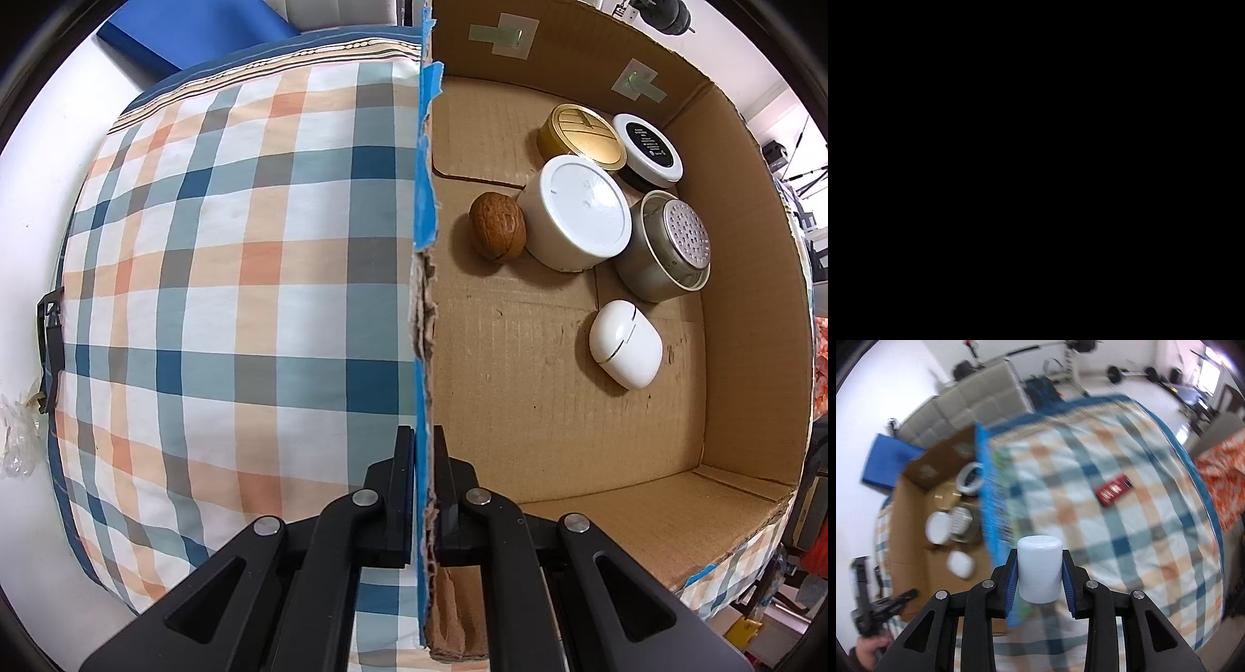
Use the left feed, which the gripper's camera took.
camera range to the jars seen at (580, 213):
5.9 inches
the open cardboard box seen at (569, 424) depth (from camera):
6.9 inches
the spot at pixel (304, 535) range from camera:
2.6 inches
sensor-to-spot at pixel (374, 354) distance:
7.1 inches
